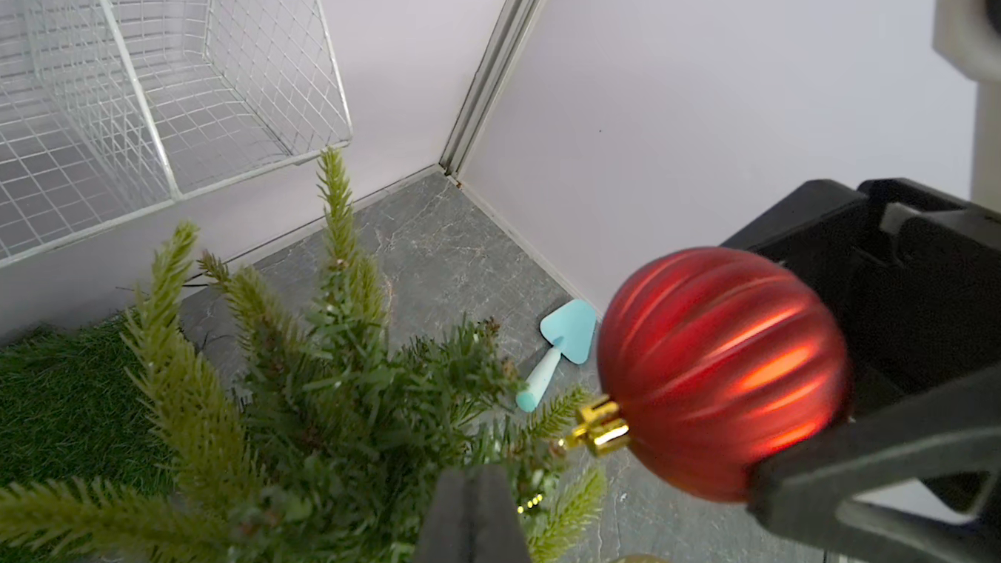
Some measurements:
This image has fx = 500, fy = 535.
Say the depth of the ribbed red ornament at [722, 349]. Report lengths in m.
It's about 0.101 m away.
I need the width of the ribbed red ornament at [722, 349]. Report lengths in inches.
Best guess: 1.9 in.
